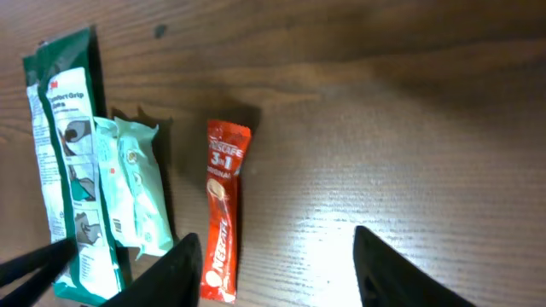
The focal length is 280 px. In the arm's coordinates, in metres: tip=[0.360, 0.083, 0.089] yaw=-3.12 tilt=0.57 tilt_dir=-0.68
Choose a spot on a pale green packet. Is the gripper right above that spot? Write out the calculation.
Pale green packet: at (128, 165)
Where the gripper would land: (337, 194)
Offset right in the picture: about -0.169 m
Offset up in the picture: about 0.014 m
Picture right, in the arm's axes = (cos(yaw), sin(yaw)) = (cos(-3.12), sin(-3.12)) = (-1.000, -0.022)
Picture up, in the arm's axes = (-sin(yaw), cos(yaw)) = (0.022, -1.000)
Move = offset right * picture right + offset up * picture up = -0.169 * (-1.000, -0.022) + 0.014 * (0.022, -1.000) = (0.169, -0.010) m
Goal = tip + move = (0.360, 0.083) + (0.169, -0.010) = (0.529, 0.073) m
Length of the move = sqrt(0.169^2 + (-0.010)^2) = 0.169 m
Lined up (within 0.02 m)? 0.169 >= 0.02, so no
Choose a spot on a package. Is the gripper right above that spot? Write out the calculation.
Package: at (228, 135)
Where the gripper would land: (337, 194)
Offset right in the picture: about -0.072 m
Offset up in the picture: about 0.040 m
Picture right, in the arm's axes = (cos(yaw), sin(yaw)) = (cos(-3.12), sin(-3.12)) = (-1.000, -0.022)
Picture up, in the arm's axes = (-sin(yaw), cos(yaw)) = (0.022, -1.000)
Move = offset right * picture right + offset up * picture up = -0.072 * (-1.000, -0.022) + 0.040 * (0.022, -1.000) = (0.073, -0.038) m
Goal = tip + move = (0.360, 0.083) + (0.073, -0.038) = (0.433, 0.045) m
Length of the move = sqrt(0.073^2 + (-0.038)^2) = 0.082 m
Lined up (within 0.02 m)? 0.082 >= 0.02, so no
